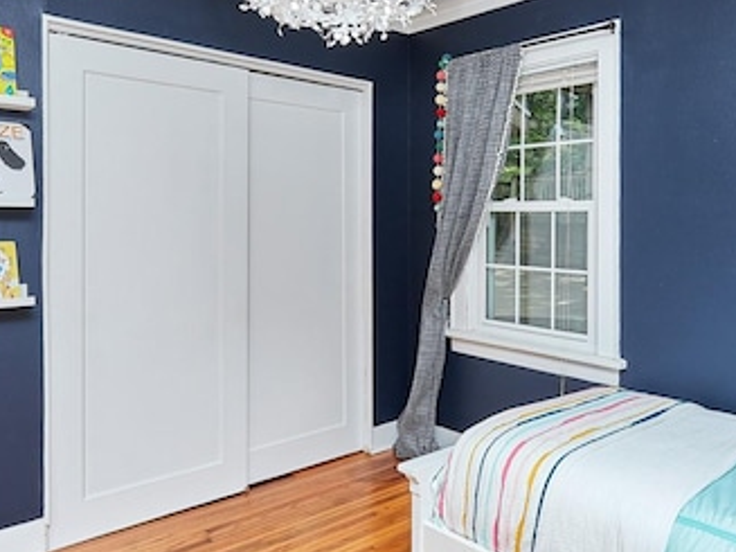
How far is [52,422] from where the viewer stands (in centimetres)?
282

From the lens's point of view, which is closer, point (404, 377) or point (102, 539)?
point (102, 539)

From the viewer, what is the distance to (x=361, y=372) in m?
3.73

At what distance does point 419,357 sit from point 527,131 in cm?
137

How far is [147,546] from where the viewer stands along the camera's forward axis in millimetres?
2888

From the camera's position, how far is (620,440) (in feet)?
6.59

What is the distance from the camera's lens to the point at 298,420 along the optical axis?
355 centimetres

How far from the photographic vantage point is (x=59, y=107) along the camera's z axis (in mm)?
2708

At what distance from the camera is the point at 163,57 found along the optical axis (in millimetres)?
2935

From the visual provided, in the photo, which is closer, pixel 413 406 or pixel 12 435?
pixel 12 435

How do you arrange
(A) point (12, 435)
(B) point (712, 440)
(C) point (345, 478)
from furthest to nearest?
(C) point (345, 478), (A) point (12, 435), (B) point (712, 440)

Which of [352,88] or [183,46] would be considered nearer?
[183,46]

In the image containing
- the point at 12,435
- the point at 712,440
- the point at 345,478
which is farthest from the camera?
the point at 345,478

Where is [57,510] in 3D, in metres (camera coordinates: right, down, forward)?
(-1.20, 0.91, 2.87)

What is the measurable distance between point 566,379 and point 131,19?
2532mm

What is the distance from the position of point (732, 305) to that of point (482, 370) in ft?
4.61

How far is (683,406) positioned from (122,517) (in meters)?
2.37

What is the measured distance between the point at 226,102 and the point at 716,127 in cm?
219

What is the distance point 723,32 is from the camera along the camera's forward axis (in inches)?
91.1

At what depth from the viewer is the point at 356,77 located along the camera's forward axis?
138 inches

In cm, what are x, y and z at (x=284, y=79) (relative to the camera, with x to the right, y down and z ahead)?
(-41, -101, 331)

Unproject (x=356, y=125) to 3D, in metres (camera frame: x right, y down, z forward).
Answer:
(-0.05, -0.85, 3.58)

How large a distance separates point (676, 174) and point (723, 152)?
21 cm
